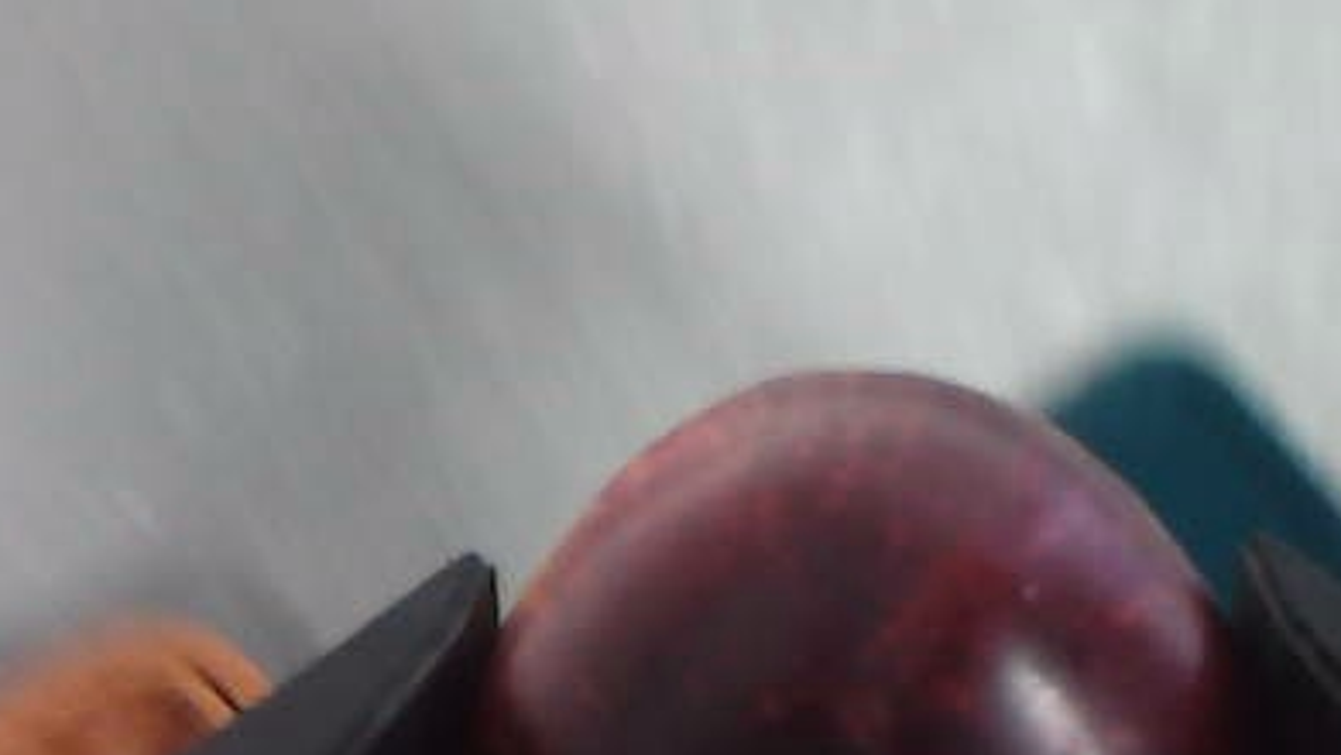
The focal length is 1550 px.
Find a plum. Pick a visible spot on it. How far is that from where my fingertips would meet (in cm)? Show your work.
Where the fingertips would meet: at (885, 593), depth ≈ 12.3 cm
Plum: at (879, 712), depth ≈ 8.9 cm
Forward = object depth - fingertip depth = 8.9 - 12.3 = -3.4 cm
Right of the fingertips ≈ -0.1 cm
Down from the fingertips ≈ -0.2 cm
Distance = √(forward² + right² + down²) = √((-3.4)² + (-0.1)² + (-0.2)²) = 3.4 cm
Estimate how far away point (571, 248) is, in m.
0.52
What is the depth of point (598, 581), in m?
0.10
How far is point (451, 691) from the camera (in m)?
0.11
